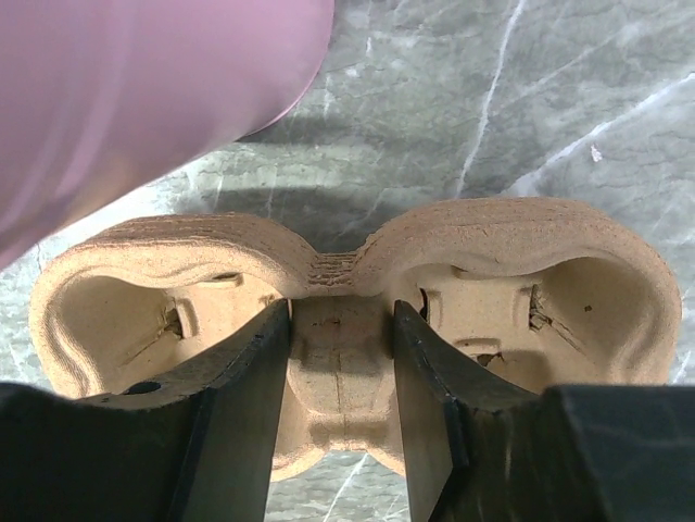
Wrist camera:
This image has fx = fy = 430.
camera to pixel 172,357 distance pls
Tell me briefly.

Roughly 19.2 cm from the viewpoint.

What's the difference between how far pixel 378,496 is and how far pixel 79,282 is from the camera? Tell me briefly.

Something like 12.8 cm.

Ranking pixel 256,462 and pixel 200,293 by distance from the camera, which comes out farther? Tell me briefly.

Pixel 200,293 is farther.

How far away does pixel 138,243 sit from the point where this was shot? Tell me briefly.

Somewhere near 13.0 cm.

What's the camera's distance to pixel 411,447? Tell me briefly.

The depth is 8.7 cm.

